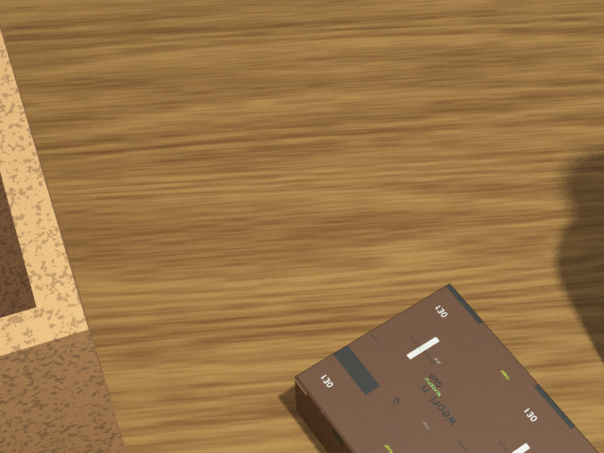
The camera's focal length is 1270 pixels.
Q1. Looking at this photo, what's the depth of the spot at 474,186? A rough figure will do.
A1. About 56 centimeters

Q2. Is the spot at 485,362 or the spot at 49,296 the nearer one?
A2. The spot at 49,296

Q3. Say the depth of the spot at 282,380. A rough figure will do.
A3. About 50 centimeters

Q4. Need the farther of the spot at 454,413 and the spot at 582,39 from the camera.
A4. The spot at 582,39

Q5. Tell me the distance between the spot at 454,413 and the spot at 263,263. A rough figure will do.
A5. About 12 centimeters

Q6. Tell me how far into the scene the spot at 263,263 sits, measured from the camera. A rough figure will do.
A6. About 53 centimeters

